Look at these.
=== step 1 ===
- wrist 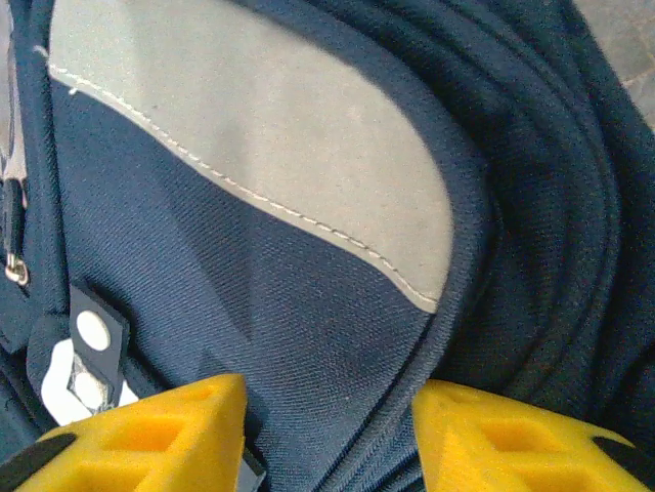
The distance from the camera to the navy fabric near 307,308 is 8 cm.
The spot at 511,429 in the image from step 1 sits 7 cm from the camera.
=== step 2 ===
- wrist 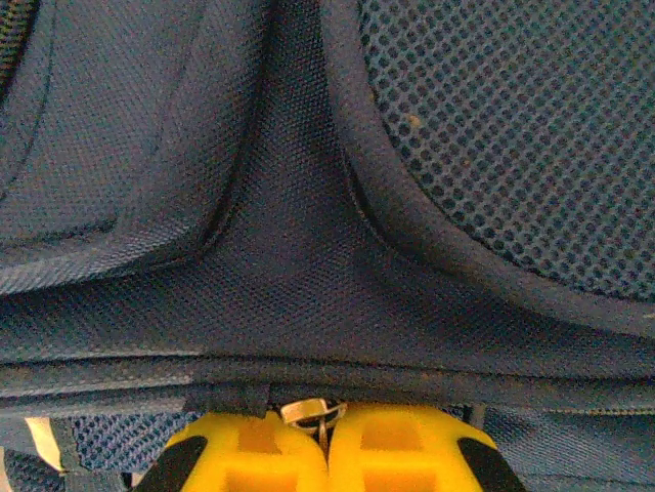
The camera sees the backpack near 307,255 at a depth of 7 cm.
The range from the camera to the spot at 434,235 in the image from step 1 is 7 cm.
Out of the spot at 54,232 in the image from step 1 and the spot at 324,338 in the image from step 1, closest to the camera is the spot at 324,338 in the image from step 1.
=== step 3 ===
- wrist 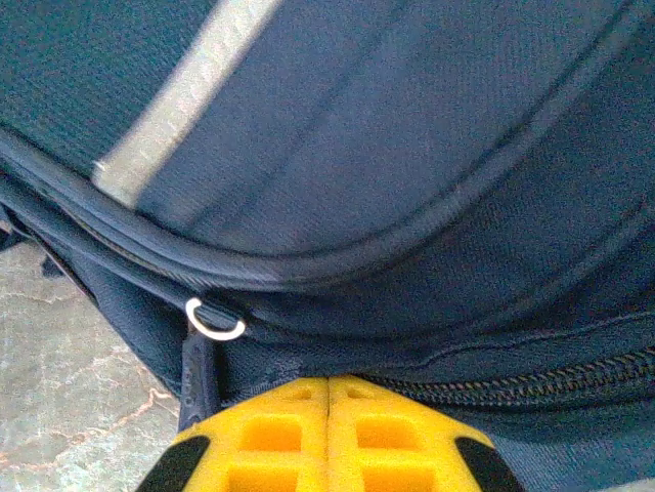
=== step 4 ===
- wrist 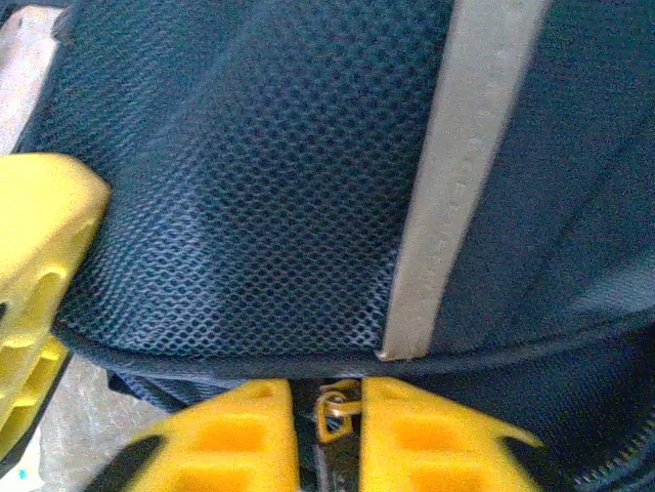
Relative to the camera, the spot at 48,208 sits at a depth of 8 cm.
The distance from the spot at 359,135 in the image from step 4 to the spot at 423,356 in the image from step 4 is 5 cm.
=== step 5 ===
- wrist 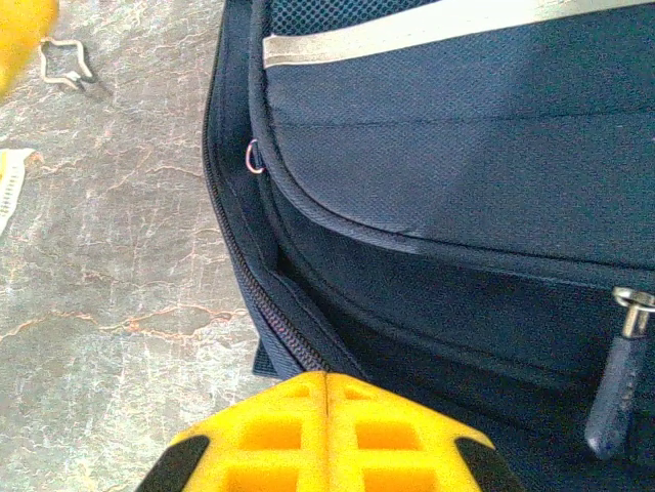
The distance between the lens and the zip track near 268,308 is 13 cm.
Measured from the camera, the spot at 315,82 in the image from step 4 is 7 cm away.
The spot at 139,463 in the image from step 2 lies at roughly 8 cm from the camera.
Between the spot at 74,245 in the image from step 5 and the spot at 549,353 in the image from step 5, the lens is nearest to the spot at 549,353 in the image from step 5.
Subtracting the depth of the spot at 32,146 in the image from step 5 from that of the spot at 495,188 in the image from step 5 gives -22 cm.
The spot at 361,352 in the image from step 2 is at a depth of 7 cm.
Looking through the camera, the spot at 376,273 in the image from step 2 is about 7 cm away.
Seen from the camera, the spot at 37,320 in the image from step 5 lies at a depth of 27 cm.
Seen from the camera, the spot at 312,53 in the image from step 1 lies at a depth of 7 cm.
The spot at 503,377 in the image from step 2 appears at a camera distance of 7 cm.
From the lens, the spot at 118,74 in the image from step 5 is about 30 cm away.
